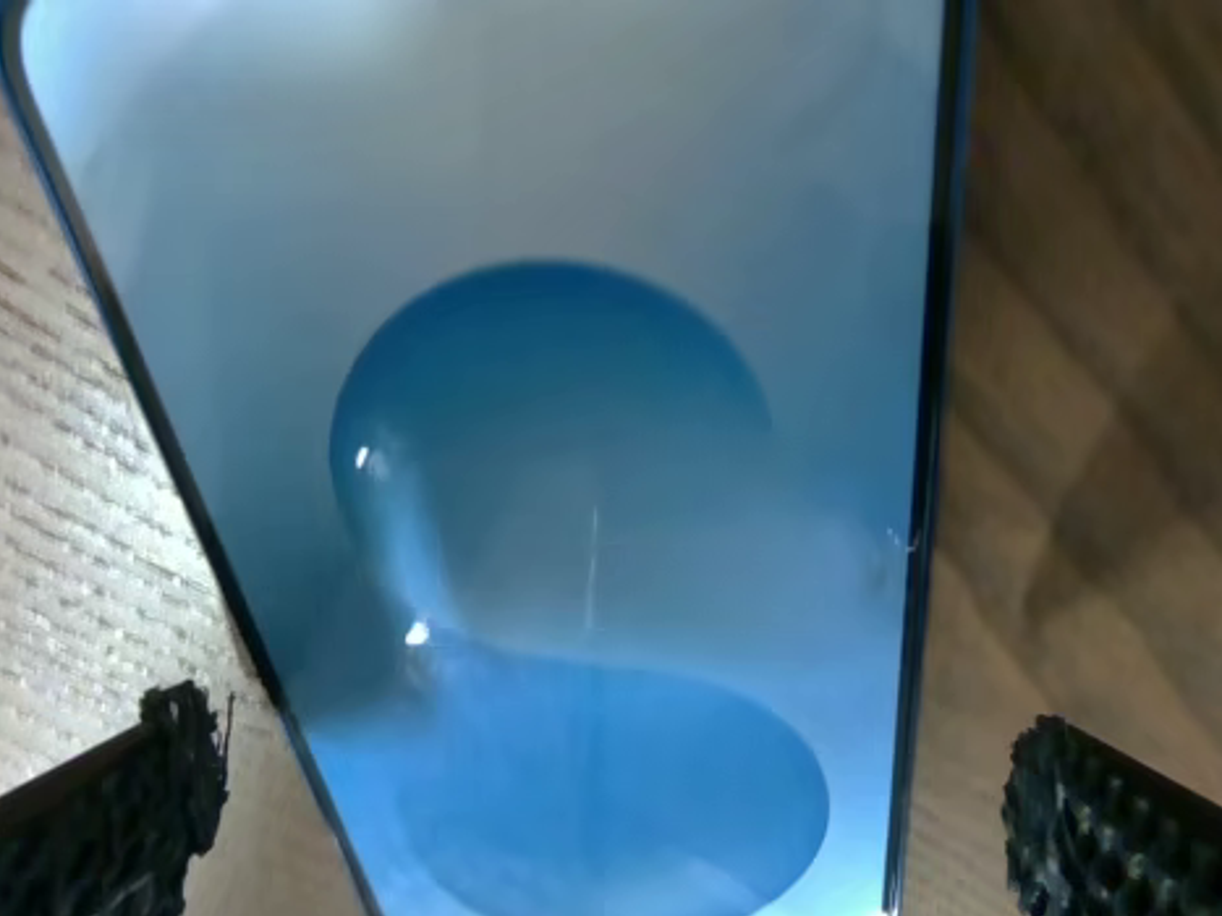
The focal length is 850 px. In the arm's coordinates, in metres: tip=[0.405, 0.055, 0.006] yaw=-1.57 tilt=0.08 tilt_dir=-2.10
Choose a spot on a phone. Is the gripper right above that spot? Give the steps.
Phone: pixel (514, 247)
Spot straight below the gripper: (598, 721)
Offset right in the image ≈ -0.008 m
Offset up in the image ≈ 0.056 m
Image right, in the arm's axes = (cos(yaw), sin(yaw)) = (cos(-1.57), sin(-1.57)) = (0.001, -1.000)
Image up, in the arm's axes = (-sin(yaw), cos(yaw)) = (1.000, 0.001)
Move = offset right × image right + offset up × image up = -0.008 × (0.001, -1.000) + 0.056 × (1.000, 0.001) = (0.056, 0.008) m
Goal = tip + move = (0.405, 0.055) + (0.056, 0.008) = (0.461, 0.063) m
Length of the move = √(0.056² + 0.008²) = 0.057 m
Lined up (within 0.02 m)? 0.057 ≥ 0.02, so no
